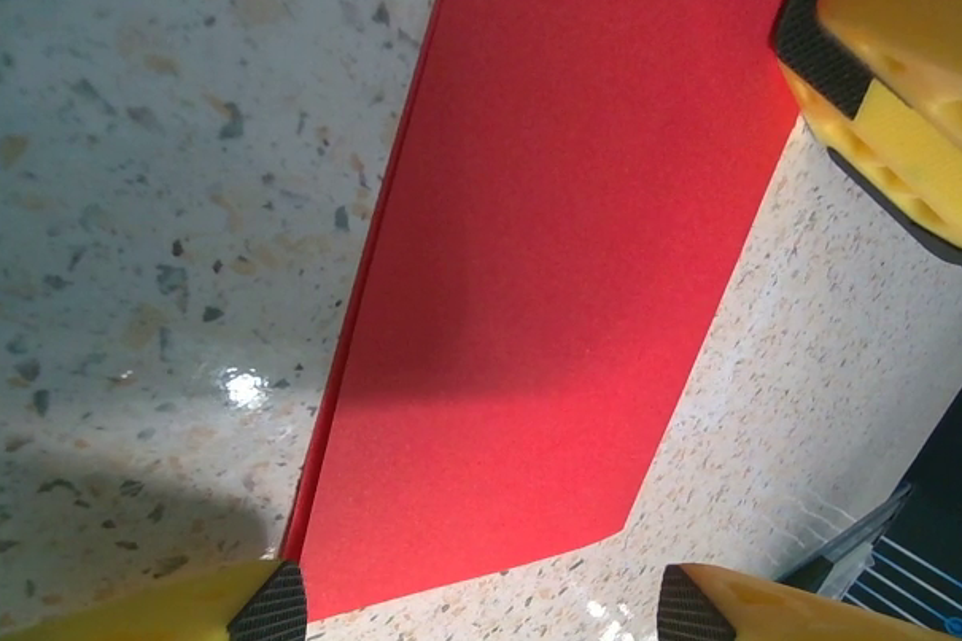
Question: Would you say the red sheet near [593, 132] is left or right of the gripper?
Answer: right

Question: Up or down, and how much, to bring the fingers in line with the red sheet in the wrist camera picture, in millimeters?
Answer: up: 61 mm

Question: how far forward must the claw go to be level with the red sheet
Answer in millimeters.
Answer: 35 mm

